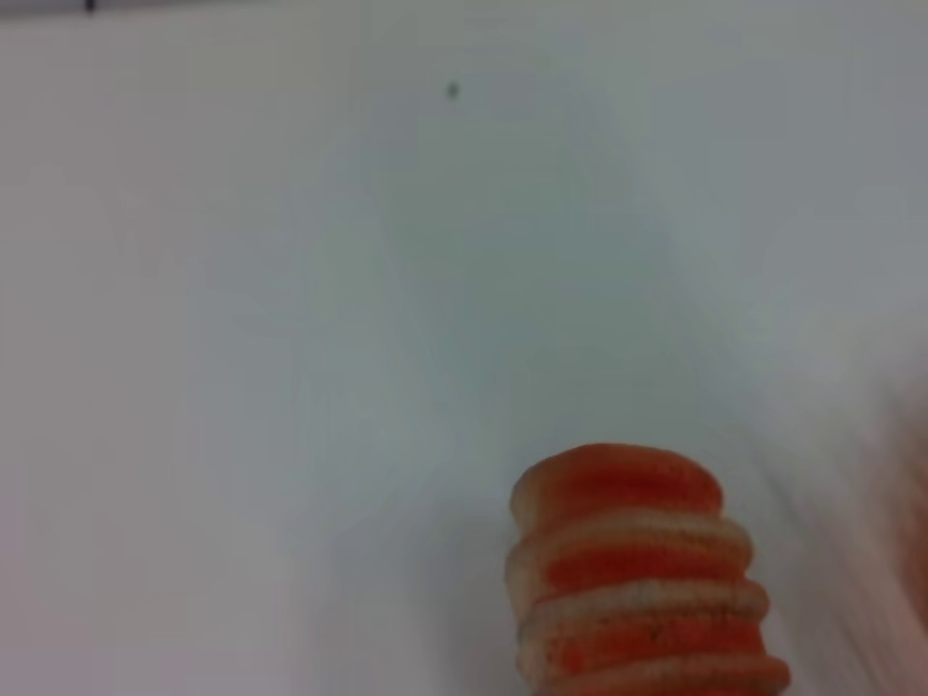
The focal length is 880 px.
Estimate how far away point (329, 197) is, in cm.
27.9
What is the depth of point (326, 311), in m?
0.258
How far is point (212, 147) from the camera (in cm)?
27.8
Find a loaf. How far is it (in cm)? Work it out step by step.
Location: (638, 580)
Edge pixels: (505, 569), (747, 569)
Apparent size = 747 − 505 = 242 px
Actual size ≈ 5.7 cm
Depth = focal length × actual size / apparent size = 880 × 5.7 / 242 = 20.7 cm
